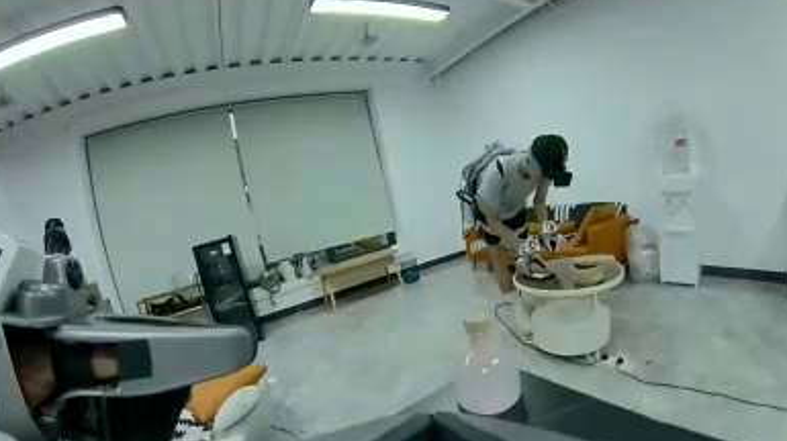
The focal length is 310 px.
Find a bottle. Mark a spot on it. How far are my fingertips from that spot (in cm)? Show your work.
Where the fingertips would meet: at (415, 410), depth ≈ 10.7 cm
Bottle: at (489, 368), depth ≈ 31.1 cm
Ahead = object depth - fingertip depth = 31.1 - 10.7 = 20.4 cm
Right of the fingertips ≈ 6.4 cm
Down from the fingertips ≈ 5.5 cm
Distance = √(ahead² + right² + down²) = √(20.4² + 6.4² + 5.5²) = 22.1 cm
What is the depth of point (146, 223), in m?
2.501
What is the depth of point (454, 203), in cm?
418.8
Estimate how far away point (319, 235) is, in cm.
351.8
